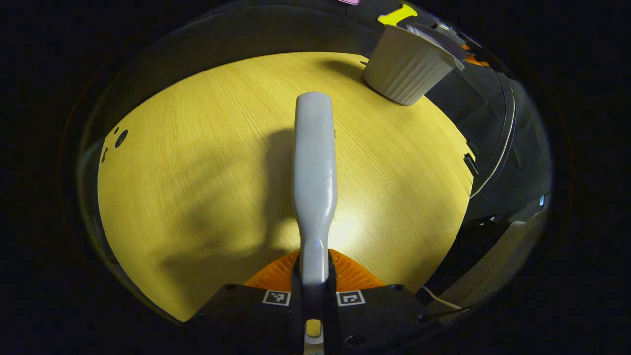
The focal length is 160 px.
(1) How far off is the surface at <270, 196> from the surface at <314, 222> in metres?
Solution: Approx. 0.079 metres.
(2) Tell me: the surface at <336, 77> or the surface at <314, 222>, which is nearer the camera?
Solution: The surface at <314, 222>.
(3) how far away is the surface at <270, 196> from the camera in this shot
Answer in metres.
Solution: Approx. 0.162 metres.
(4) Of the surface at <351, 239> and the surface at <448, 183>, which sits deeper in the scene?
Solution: The surface at <448, 183>.
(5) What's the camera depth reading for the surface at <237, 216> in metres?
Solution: Approx. 0.146 metres.
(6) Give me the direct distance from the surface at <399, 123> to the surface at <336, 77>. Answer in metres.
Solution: Approx. 0.171 metres.
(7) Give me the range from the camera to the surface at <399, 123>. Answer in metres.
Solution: Approx. 0.262 metres.
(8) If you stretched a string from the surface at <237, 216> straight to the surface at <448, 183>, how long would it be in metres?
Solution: Approx. 0.361 metres.
